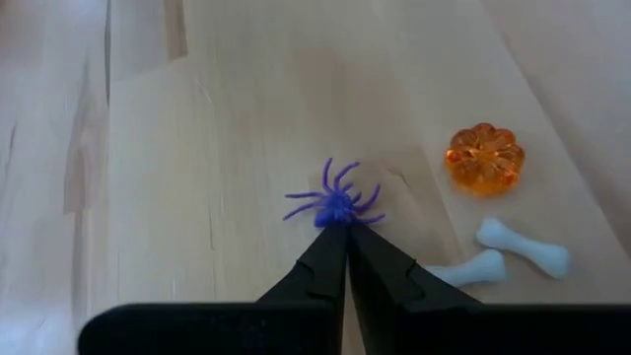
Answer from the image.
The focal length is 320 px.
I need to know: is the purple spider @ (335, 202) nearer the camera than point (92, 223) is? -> Yep
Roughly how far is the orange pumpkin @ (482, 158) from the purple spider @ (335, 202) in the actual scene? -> It's about 5.0 centimeters.
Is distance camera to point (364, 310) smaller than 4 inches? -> Yep
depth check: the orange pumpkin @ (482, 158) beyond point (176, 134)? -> Nope
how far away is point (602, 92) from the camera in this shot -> 10.8 centimeters.
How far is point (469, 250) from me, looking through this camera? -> The camera is 10.1 centimeters from point (469, 250).
